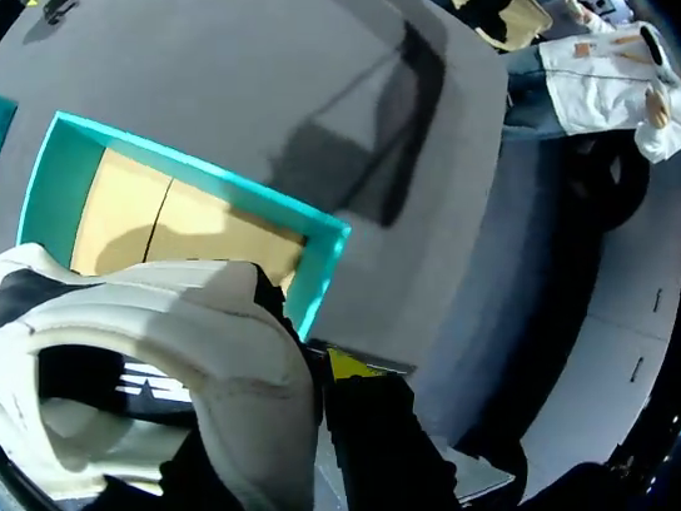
Operator: Now find how far the surface at (347, 193) is from the surface at (303, 69). Report lengths in m. Digits only.
Robot: 0.214
Operator: Now determine: the surface at (408, 157) or the surface at (268, 78), which is farther from the camera?
Robot: surface at (408, 157)
Operator: Depth of the surface at (351, 38) from the viewer (m)? Digits only.
Robot: 0.350
Operator: How far away does the surface at (347, 193) sit from the point where this was shot (m)? Digits only.
Robot: 0.377
Operator: Would you say the surface at (427, 227) is behind the surface at (266, 253), depth-wise, from the camera's view? Return a boolean.
Robot: true
Operator: Could you work out the distance between the surface at (268, 78) and the surface at (427, 227) (m)? Digits only.
Robot: 0.346
Operator: If I'm looking through this camera, how far away is the surface at (303, 69) (m)? Digits only.
Robot: 0.338
Operator: How far apart are the surface at (351, 38) and the surface at (408, 157) in real space, point to point (m)? Digits only.
Robot: 0.243
